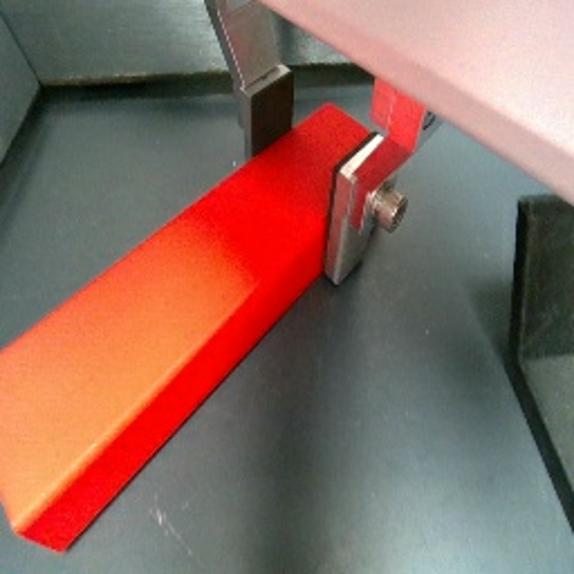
<question>Camera distance of the spot at pixel <303, 236>?
(A) 14.3 centimetres (B) 21.9 centimetres</question>
<answer>A</answer>
<question>Depth estimate for the spot at pixel <250, 552>, please.
(A) 9.6 centimetres (B) 2.2 centimetres (C) 4.6 centimetres</question>
<answer>A</answer>
<question>Is the spot at pixel <476, 478> more distant from the camera than 20 centimetres?
(A) Yes (B) No</question>
<answer>B</answer>
<question>depth from camera for the spot at pixel <207, 70>
(A) 47.4 centimetres (B) 19.9 centimetres (C) 73.2 centimetres (D) 30.7 centimetres</question>
<answer>B</answer>
<question>For this image, determine the depth of the spot at pixel <566, 256>.
(A) 11.3 centimetres (B) 22.1 centimetres</question>
<answer>A</answer>
<question>The spot at pixel <252, 187> — depth?
(A) 15.4 centimetres (B) 9.3 centimetres (C) 5.6 centimetres (D) 25.4 centimetres</question>
<answer>A</answer>
<question>how far between the spot at pixel <207, 70> and the spot at pixel <252, 187>
(A) 11.5 centimetres (B) 5.7 centimetres (C) 8.1 centimetres</question>
<answer>C</answer>
